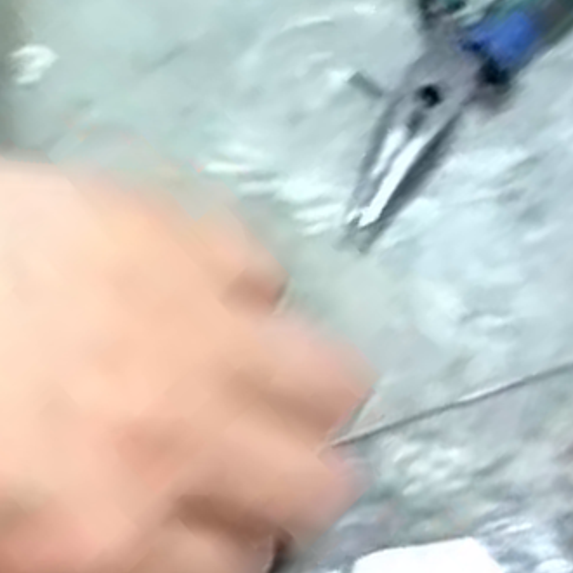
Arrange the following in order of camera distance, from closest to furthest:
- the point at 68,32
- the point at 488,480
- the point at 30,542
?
the point at 30,542 < the point at 488,480 < the point at 68,32

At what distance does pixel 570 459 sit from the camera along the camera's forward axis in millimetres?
319

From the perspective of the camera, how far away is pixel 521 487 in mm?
315

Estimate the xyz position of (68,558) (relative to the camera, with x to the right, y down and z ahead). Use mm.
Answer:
(-35, 43, 215)

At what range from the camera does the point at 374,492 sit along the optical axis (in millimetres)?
311

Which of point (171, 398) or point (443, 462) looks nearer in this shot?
point (171, 398)

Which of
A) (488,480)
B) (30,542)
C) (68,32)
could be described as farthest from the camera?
(68,32)

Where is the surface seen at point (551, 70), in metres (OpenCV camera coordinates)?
(0.077, -0.062, 0.377)

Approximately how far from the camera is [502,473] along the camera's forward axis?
1.036 feet

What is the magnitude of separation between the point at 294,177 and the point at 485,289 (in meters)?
0.057

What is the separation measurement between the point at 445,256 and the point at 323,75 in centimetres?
6.5

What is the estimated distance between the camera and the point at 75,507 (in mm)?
214

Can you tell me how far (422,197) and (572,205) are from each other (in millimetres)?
41

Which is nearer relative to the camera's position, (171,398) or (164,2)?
(171,398)

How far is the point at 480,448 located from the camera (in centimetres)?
31.8

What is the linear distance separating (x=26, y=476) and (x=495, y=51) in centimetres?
19.7

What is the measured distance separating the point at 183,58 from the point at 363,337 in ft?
0.320

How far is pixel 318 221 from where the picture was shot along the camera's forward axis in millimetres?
344

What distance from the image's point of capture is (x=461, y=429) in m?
0.320

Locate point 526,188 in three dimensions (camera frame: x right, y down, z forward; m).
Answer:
(0.065, -0.027, 0.357)

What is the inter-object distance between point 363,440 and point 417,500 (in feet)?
0.061

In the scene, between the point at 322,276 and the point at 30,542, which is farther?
the point at 322,276

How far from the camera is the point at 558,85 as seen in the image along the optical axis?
0.374m
